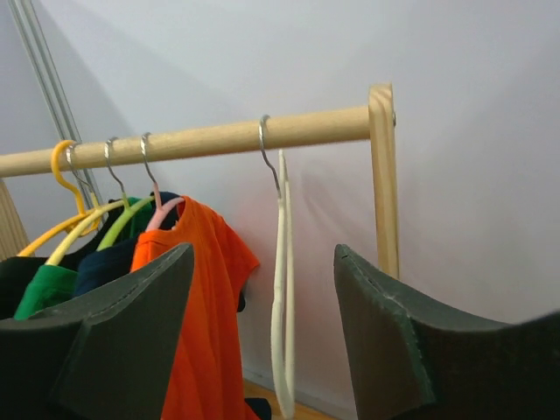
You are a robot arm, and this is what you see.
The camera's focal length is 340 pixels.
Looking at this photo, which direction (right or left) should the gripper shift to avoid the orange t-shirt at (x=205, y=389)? right
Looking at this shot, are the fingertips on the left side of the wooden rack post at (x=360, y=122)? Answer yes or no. yes
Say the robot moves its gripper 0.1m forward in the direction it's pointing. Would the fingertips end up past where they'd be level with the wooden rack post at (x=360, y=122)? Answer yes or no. no
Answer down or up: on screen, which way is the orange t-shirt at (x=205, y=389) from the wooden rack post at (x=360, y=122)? down
